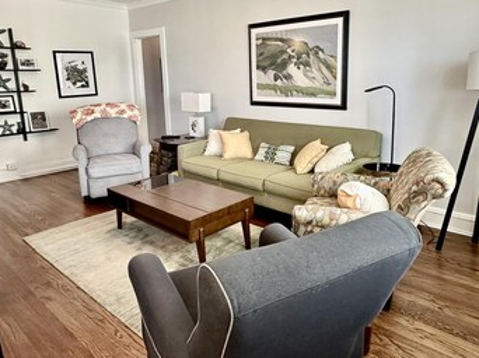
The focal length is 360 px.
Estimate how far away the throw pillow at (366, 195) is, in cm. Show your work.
Edges: (336, 191), (389, 204)
True span ≈ 33.9 cm
Span in pixels = √((389 - 336)² + (204 - 191)²) = 55 px
Depth = focal length · true span / span in pixels = 360 · 33.9 / 55 = 221.9 cm
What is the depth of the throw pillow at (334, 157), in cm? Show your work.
Edges: (313, 170), (352, 150)
True span ≈ 39.5 cm
Span in pixels = √((352 - 313)² + (170 - 150)²) = 44 px
Depth = focal length · true span / span in pixels = 360 · 39.5 / 44 = 323.2 cm
